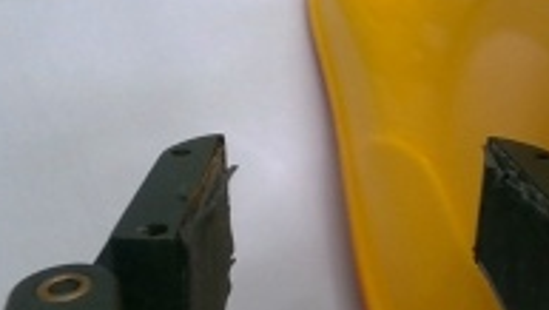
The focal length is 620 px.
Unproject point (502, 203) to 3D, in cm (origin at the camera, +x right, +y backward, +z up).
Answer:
(3.7, -9.8, -0.8)

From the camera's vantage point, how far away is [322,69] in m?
0.200

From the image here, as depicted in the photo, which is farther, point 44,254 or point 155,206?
point 44,254

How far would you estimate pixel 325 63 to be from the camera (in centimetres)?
19.8

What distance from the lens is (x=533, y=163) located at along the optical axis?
0.095 metres

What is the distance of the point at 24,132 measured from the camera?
0.165 m

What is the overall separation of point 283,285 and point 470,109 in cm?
6.3

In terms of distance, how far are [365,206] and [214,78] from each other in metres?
0.065

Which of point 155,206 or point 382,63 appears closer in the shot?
point 155,206

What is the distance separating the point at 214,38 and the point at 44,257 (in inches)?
3.55

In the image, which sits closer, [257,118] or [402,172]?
[402,172]

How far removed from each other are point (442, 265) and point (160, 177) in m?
0.070

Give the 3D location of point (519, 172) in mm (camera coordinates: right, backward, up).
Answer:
(38, -94, -3)

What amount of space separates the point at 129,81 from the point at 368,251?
8.5cm

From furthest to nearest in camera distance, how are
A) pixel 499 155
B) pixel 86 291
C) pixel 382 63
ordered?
1. pixel 382 63
2. pixel 499 155
3. pixel 86 291

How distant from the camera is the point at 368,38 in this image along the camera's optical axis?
7.16 inches

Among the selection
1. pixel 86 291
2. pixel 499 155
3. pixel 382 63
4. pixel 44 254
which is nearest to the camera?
pixel 86 291

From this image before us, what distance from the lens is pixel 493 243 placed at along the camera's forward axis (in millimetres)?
101

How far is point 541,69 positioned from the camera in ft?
0.352

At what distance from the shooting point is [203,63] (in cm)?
19.5

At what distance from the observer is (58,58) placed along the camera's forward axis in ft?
0.598

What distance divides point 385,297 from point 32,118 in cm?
10.3

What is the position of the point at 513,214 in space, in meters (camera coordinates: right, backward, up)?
(0.037, -0.093, -0.009)
